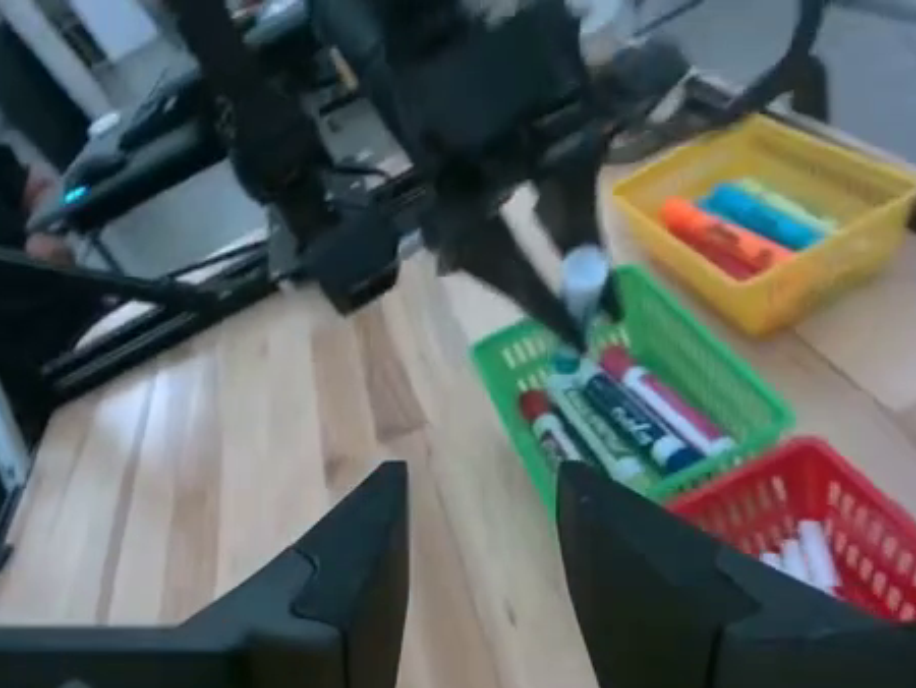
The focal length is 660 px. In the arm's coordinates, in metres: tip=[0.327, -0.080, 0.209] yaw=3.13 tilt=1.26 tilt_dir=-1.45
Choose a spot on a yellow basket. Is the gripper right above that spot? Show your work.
Yellow basket: pixel (784, 204)
Where the gripper would land: below the image
Gap right in the image ≈ 0.168 m
Gap up in the image ≈ 0.320 m
Image right, in the arm's axes = (cos(yaw), sin(yaw)) = (cos(3.13), sin(3.13)) = (-1.000, 0.012)
Image up, in the arm's axes = (-sin(yaw), cos(yaw)) = (-0.012, -1.000)
Move = gap right × image right + gap up × image up = 0.168 × (-1.000, 0.012) + 0.320 × (-0.012, -1.000) = (-0.172, -0.318) m
Goal = tip + move = (0.327, -0.080) + (-0.172, -0.318) = (0.155, -0.398) m
Distance to move = √((-0.172)² + (-0.318)²) = 0.362 m
Lined up (within 0.02 m)? 0.362 ≥ 0.02, so no
